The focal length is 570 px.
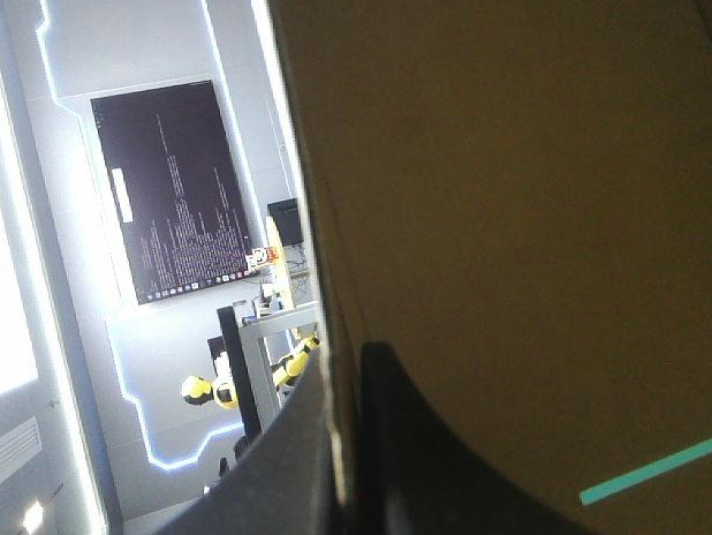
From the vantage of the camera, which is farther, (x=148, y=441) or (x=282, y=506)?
(x=148, y=441)

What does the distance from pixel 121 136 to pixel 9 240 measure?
2.639 feet

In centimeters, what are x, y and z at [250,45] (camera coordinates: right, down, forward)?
(-62.8, -132.4, 332.8)

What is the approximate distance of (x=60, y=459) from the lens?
297.5 cm

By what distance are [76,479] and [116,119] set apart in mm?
1966

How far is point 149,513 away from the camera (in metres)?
3.353

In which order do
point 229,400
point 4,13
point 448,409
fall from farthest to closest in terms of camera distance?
point 4,13, point 229,400, point 448,409

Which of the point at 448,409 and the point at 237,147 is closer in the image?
the point at 448,409

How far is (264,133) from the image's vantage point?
3.364 m

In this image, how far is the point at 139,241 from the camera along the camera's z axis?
3252 millimetres

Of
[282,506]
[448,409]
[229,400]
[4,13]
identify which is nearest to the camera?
[282,506]

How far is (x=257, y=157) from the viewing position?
132.38 inches

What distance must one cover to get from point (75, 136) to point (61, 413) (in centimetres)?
151.2

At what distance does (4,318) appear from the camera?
2.726m

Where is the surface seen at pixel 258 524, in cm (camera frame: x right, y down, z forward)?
(-1.0, 2.7, 6.2)

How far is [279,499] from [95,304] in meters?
3.509

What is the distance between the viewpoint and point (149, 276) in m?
3.269

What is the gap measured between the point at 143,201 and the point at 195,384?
4.338ft

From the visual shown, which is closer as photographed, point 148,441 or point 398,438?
point 398,438

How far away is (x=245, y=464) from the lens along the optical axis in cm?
7.7

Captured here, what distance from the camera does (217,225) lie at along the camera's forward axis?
3.318m

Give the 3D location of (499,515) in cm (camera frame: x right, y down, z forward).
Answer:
(1.5, 2.6, 6.3)

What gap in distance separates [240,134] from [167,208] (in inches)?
23.83
